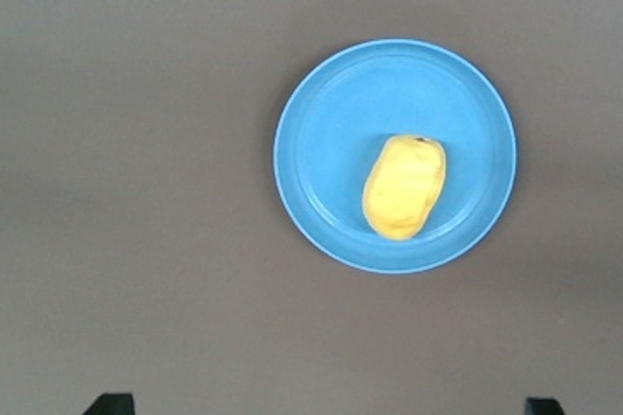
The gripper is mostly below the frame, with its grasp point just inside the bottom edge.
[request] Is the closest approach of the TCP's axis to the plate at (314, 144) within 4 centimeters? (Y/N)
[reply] N.
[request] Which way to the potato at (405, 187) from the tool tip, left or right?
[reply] Right.
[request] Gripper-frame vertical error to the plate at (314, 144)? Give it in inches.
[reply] 1.5 inches up.
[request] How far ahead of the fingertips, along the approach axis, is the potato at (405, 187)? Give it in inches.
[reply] ~14.1 inches.
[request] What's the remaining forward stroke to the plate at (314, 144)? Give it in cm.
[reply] ~39.7 centimeters.
